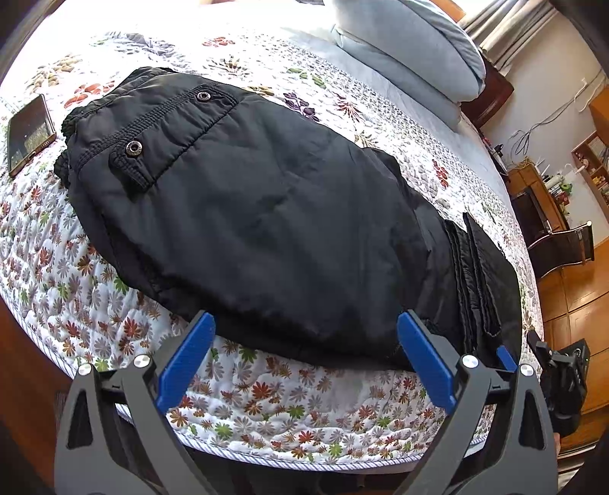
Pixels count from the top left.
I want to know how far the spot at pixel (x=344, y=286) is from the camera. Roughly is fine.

~16 centimeters.

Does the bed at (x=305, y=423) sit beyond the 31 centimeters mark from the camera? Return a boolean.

False

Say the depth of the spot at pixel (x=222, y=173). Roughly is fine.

~14 centimeters.

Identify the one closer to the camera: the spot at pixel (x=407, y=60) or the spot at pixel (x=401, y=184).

The spot at pixel (x=401, y=184).

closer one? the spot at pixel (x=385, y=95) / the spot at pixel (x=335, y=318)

The spot at pixel (x=335, y=318).

